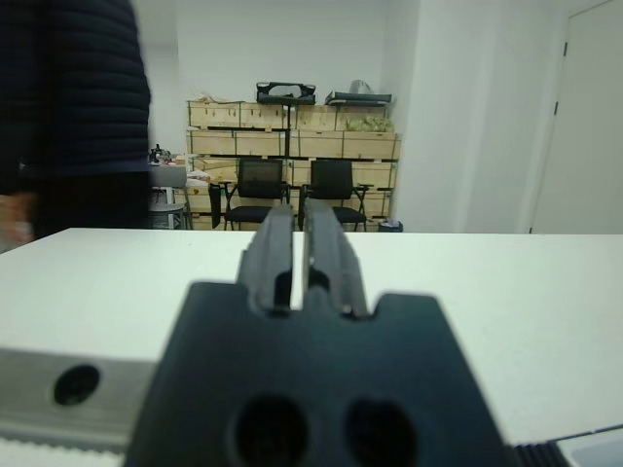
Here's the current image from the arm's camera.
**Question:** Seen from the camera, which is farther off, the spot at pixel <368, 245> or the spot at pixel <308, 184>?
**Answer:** the spot at pixel <308, 184>

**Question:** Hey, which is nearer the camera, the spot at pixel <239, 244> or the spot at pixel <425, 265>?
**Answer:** the spot at pixel <425, 265>

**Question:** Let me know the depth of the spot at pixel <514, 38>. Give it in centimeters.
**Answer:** about 262.1 centimeters

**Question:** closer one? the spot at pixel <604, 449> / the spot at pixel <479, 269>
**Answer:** the spot at pixel <604, 449>

